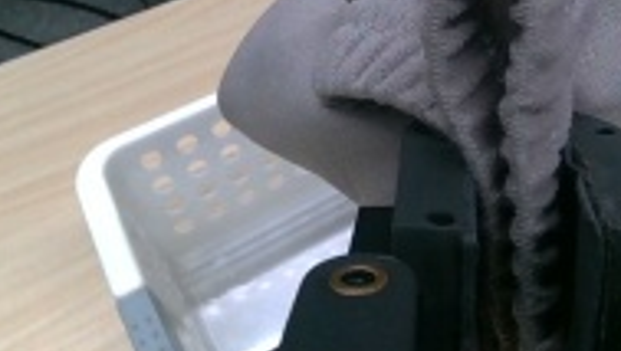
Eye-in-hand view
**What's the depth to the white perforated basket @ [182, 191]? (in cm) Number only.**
31.8

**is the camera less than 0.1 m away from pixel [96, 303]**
nope

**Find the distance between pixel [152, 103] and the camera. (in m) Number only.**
0.417

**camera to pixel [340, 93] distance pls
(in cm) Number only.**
11.3

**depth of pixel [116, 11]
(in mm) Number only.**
1438

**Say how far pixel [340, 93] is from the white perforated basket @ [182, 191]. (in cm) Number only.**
21.4

